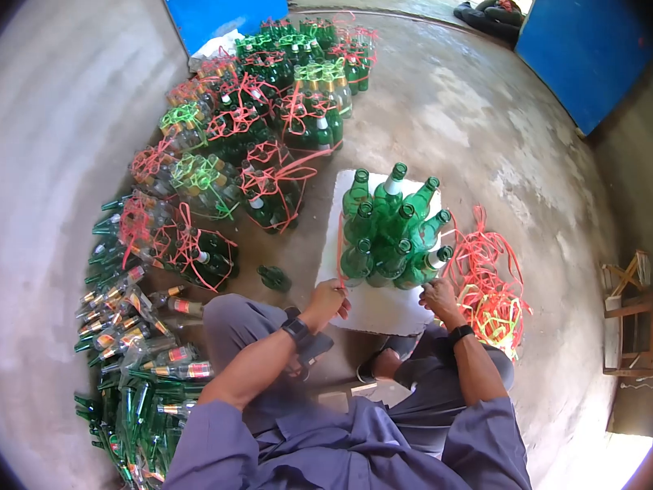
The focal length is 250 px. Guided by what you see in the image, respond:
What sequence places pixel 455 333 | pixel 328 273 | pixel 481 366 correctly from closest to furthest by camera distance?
pixel 481 366 < pixel 455 333 < pixel 328 273

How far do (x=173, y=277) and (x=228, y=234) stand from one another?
30.9 centimetres

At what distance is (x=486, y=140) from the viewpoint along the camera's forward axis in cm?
104.3

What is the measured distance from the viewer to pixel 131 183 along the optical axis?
0.99 m

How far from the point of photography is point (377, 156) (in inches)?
40.17

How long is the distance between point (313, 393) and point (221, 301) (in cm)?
51.8

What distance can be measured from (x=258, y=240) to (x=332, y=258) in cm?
40.2

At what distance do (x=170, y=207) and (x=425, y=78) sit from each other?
1.52 metres

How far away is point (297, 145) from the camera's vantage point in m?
0.94

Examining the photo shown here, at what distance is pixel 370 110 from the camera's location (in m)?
1.11

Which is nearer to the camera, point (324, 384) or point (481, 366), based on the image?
point (481, 366)

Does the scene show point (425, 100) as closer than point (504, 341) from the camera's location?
No

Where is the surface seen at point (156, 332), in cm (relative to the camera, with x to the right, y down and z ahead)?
(-68.9, 35.6, 80.6)

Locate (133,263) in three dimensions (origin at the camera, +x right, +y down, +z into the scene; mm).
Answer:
(-847, 80, 865)

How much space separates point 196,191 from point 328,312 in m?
0.63

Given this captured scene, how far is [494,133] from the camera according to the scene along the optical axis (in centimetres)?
105.6

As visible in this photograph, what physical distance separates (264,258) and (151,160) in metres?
0.63

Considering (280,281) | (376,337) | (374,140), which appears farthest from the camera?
(374,140)

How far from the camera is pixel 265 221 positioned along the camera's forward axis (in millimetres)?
831

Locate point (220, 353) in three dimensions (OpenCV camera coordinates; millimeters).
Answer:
(-188, 193, 389)

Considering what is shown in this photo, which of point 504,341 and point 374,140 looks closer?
point 504,341

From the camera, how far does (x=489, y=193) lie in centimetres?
95.8

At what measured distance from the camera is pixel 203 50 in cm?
107.0
